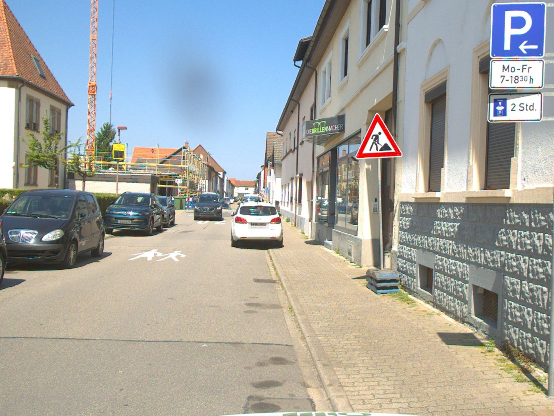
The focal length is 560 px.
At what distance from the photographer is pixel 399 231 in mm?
10218

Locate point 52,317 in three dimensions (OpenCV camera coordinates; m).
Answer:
(-2.83, 1.31, 7.18)

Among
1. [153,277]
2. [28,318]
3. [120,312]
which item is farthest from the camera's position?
[153,277]

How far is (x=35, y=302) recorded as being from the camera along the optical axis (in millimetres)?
8133

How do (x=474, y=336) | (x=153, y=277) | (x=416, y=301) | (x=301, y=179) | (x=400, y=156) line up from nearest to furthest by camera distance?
(x=474, y=336) < (x=416, y=301) < (x=400, y=156) < (x=153, y=277) < (x=301, y=179)

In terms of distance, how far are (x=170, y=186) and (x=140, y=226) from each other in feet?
115

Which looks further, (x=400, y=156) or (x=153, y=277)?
(x=153, y=277)

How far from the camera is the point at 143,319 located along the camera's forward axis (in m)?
7.24

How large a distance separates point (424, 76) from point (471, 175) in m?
2.56

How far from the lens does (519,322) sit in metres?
5.58

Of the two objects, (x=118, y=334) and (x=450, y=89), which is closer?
(x=118, y=334)

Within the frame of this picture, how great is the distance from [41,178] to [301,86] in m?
20.3

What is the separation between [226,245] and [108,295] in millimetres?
10962

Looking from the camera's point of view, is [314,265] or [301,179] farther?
[301,179]

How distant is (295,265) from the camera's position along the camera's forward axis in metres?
14.1

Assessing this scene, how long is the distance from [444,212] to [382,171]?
5425 mm

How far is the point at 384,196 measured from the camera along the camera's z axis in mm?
13212

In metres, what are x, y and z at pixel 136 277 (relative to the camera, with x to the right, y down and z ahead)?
(-2.74, 1.29, 11.04)

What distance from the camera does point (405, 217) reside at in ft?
32.1

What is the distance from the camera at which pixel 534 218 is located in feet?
17.4

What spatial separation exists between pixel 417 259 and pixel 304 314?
2305 millimetres

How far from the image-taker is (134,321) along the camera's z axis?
706 centimetres

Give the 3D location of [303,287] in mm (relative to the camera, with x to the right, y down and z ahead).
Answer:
(501, 1407, 10394)
